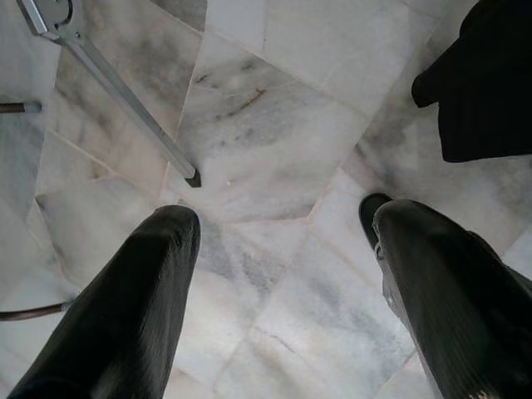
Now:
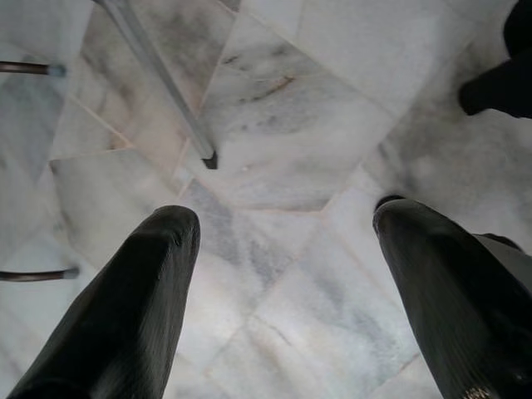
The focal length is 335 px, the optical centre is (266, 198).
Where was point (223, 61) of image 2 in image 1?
[195, 81]
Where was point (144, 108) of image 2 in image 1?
[123, 135]
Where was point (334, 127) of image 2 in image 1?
[310, 133]
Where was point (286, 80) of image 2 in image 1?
[258, 92]
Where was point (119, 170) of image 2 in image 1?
[105, 198]
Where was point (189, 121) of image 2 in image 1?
[167, 144]
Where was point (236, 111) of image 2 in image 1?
[213, 128]
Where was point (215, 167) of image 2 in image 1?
[199, 185]
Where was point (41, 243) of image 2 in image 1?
[36, 279]
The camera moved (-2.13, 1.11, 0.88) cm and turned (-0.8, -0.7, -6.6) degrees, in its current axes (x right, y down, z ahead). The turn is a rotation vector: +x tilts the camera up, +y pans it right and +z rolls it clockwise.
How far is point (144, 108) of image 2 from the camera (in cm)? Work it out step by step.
Same point in image 1: (123, 135)
Lens distortion: small
With the camera's turn undone = (123, 135) rotated by (0.8, 0.7, 6.6) degrees = (136, 115)
Parallax in x = 136 - 144 = -8 px, too small to triangulate
Depth by eye: about 70.6 cm
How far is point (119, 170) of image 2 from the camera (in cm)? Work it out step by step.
Same point in image 1: (105, 198)
Lens distortion: small
With the camera's turn undone = (105, 198) rotated by (0.8, 0.7, 6.6) degrees = (111, 175)
Parallax in x = 111 - 119 = -8 px, too small to triangulate
Depth by eye: about 75.2 cm
